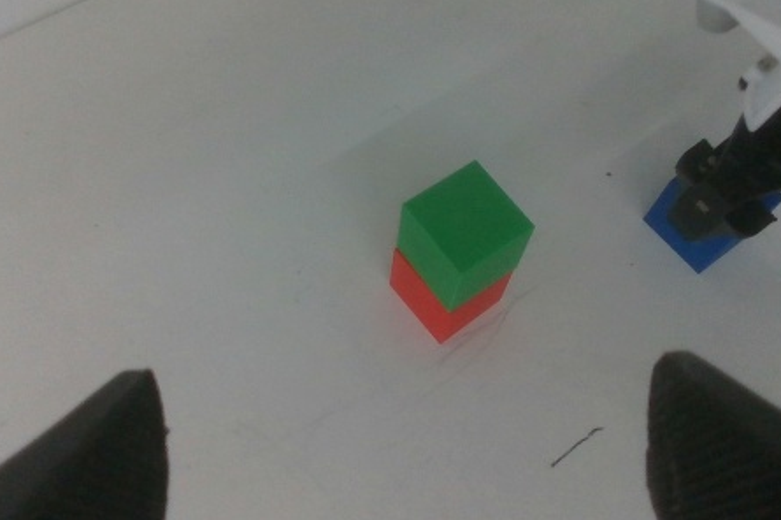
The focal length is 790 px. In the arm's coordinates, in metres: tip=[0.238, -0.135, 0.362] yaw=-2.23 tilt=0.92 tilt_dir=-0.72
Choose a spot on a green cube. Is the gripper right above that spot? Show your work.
Green cube: pixel (465, 231)
Spot straight below the gripper: below the picture
Gap right in the picture ~ 0.050 m
Gap up in the picture ~ 0.164 m
Picture right, in the arm's axes = (cos(yaw), sin(yaw)) = (cos(-2.23), sin(-2.23)) = (-0.612, -0.790)
Picture up, in the arm's axes = (-sin(yaw), cos(yaw)) = (0.790, -0.612)
Move = gap right * picture right + gap up * picture up = 0.050 * (-0.612, -0.790) + 0.164 * (0.790, -0.612) = (0.099, -0.140) m
New position = tip + move = (0.238, -0.135) + (0.099, -0.140) = (0.337, -0.275) m
Length of the move = sqrt(0.099**2 + (-0.140)**2) = 0.171 m
Lined up (within 0.02 m)? 0.171 >= 0.02, so no
